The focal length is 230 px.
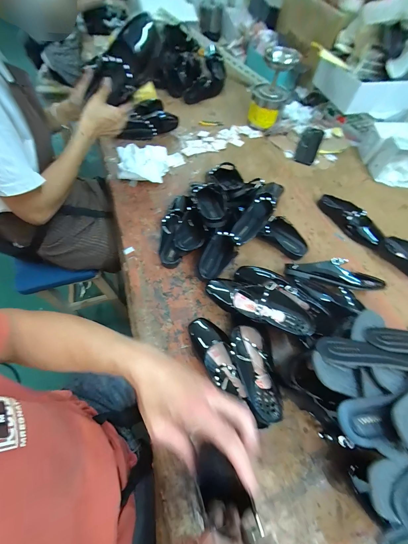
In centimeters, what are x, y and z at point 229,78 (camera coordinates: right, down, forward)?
(11.4, -88.7, 104.6)

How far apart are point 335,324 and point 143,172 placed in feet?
2.21

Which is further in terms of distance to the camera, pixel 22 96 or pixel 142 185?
pixel 142 185

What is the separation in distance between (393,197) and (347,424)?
2.787ft

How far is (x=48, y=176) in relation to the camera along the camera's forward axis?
1.553 feet

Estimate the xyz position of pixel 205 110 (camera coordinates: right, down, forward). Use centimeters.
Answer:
(0.8, -70.8, 100.1)

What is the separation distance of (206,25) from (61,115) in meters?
1.26

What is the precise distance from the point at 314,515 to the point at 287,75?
1.53 m

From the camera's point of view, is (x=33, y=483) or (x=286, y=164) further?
(x=286, y=164)

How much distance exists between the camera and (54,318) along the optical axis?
32.8cm

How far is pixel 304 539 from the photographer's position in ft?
1.16

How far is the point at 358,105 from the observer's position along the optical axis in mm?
852

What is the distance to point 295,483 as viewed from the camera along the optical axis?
0.39 m

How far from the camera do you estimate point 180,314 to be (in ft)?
1.74

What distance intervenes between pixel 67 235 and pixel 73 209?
0.08 m

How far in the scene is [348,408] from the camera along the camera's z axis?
30.3cm

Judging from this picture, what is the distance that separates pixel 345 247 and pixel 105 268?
75.2 centimetres

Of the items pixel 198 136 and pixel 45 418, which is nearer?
pixel 45 418

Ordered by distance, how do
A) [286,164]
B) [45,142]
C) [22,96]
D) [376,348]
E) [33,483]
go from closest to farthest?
[33,483]
[376,348]
[22,96]
[45,142]
[286,164]

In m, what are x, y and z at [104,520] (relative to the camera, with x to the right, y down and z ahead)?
(-0.137, 0.344, 0.317)

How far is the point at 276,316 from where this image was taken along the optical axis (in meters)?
0.49

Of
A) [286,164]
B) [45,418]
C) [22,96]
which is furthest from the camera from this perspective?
[286,164]

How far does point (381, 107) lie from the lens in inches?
34.10
